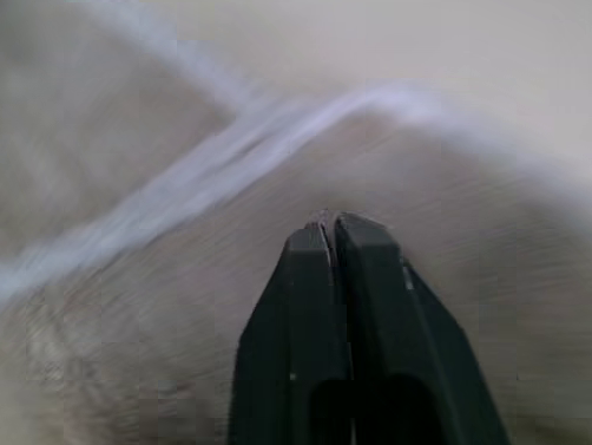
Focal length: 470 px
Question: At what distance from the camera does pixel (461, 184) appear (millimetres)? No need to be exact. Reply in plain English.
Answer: Seen from the camera, pixel (461, 184) lies at a depth of 103 millimetres.

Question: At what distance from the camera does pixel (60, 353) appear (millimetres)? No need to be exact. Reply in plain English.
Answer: Seen from the camera, pixel (60, 353) lies at a depth of 93 millimetres.

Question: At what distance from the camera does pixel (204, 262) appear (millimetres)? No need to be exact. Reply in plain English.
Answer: Seen from the camera, pixel (204, 262) lies at a depth of 101 millimetres.

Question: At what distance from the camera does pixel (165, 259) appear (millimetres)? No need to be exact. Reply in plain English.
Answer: Seen from the camera, pixel (165, 259) lies at a depth of 101 millimetres.

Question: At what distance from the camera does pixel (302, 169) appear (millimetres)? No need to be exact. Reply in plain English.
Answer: Seen from the camera, pixel (302, 169) lies at a depth of 112 millimetres.

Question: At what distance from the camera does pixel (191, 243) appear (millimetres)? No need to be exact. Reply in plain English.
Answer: Seen from the camera, pixel (191, 243) lies at a depth of 103 millimetres.

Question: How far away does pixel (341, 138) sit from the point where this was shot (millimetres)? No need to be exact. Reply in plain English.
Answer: The distance from the camera to pixel (341, 138) is 118 millimetres.

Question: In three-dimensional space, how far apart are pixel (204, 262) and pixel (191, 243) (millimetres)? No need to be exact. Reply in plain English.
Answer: A string stretched from pixel (204, 262) to pixel (191, 243) would measure 6 millimetres.

